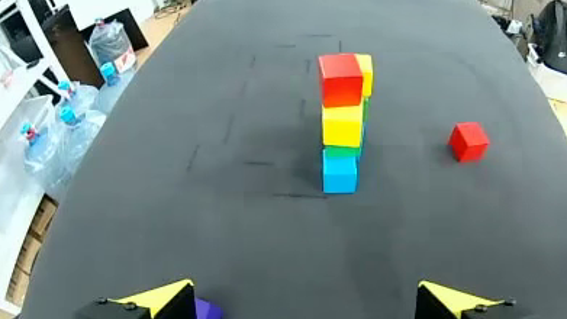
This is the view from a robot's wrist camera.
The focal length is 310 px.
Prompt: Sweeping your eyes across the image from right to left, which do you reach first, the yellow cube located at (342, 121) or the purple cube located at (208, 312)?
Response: The yellow cube

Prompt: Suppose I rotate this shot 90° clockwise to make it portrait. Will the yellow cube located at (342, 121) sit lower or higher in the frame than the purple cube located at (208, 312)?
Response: Lower

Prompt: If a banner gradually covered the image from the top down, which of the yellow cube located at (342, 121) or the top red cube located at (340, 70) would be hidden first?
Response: The top red cube

